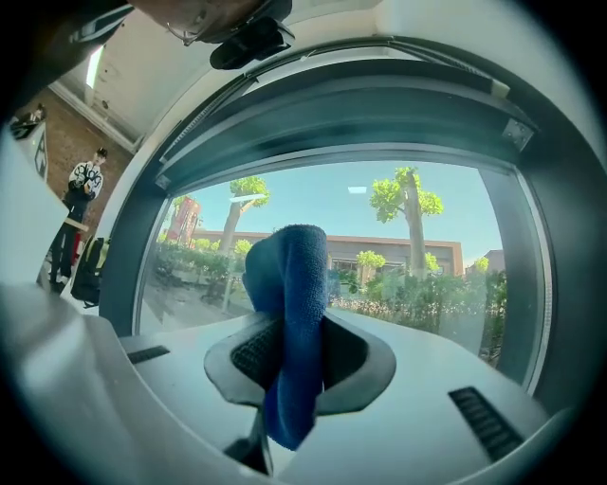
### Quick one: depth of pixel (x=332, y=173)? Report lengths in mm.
Around 211 mm

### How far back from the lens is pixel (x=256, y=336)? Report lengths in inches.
Around 2.5 in

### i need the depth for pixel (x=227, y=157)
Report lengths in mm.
Around 240 mm

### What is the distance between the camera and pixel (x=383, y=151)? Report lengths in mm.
Around 173 mm

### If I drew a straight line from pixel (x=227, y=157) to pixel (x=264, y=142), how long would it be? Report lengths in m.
Around 0.091 m

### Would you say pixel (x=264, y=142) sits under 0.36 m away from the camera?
Yes

